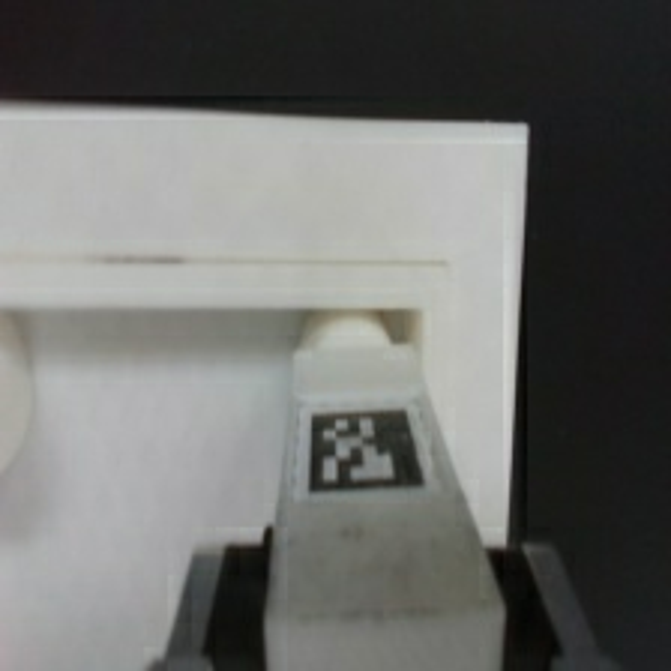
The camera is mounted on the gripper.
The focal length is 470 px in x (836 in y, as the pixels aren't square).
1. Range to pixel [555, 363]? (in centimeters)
16.1 cm.
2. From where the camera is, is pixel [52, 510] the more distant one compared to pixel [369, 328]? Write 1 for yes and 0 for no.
1
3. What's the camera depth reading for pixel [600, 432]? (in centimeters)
16.7 cm.
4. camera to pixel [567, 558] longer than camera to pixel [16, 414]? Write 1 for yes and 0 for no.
1
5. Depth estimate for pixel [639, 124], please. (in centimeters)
15.3 cm.
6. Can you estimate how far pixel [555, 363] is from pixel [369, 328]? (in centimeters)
7.4 cm.
